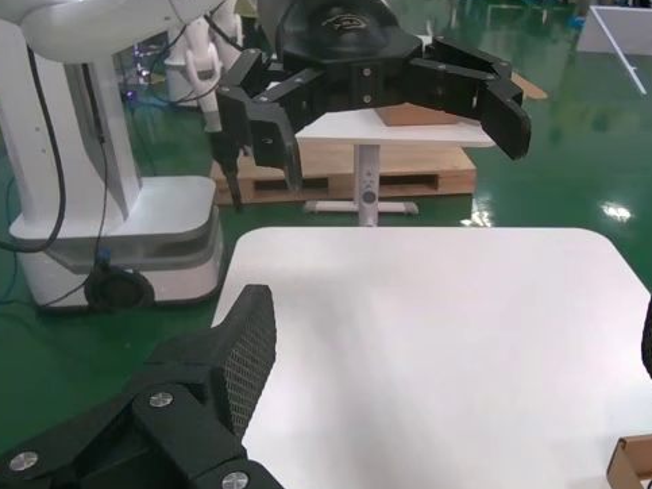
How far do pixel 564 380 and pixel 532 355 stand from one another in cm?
5.0

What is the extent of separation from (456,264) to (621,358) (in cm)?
26.5

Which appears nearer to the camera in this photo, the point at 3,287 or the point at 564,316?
the point at 564,316

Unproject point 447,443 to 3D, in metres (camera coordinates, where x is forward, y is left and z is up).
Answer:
(0.561, -0.119, -0.196)

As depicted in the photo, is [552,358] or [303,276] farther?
[303,276]

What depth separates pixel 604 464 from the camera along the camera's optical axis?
0.517 m

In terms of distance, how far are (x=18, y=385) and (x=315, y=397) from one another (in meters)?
1.408

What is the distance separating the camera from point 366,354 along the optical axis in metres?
0.682

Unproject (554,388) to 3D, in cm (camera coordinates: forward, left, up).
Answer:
(60.2, -24.6, -15.6)

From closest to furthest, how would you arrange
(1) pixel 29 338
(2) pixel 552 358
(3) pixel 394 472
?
(3) pixel 394 472
(2) pixel 552 358
(1) pixel 29 338

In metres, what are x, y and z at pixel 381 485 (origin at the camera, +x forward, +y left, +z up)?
(0.531, -0.051, -0.222)

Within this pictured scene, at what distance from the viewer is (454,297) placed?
755 mm

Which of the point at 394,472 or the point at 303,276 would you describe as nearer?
the point at 394,472

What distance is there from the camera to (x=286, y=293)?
796 millimetres

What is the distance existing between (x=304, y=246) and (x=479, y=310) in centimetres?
28.9

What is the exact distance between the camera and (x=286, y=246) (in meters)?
0.896

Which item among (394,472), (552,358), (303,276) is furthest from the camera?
(303,276)

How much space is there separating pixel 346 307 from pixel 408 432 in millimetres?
217

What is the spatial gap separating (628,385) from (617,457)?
0.432ft

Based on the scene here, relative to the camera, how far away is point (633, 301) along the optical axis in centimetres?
71.1

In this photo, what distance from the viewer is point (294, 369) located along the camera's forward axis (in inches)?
26.45

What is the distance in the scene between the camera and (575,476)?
510mm

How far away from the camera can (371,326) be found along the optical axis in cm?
72.2
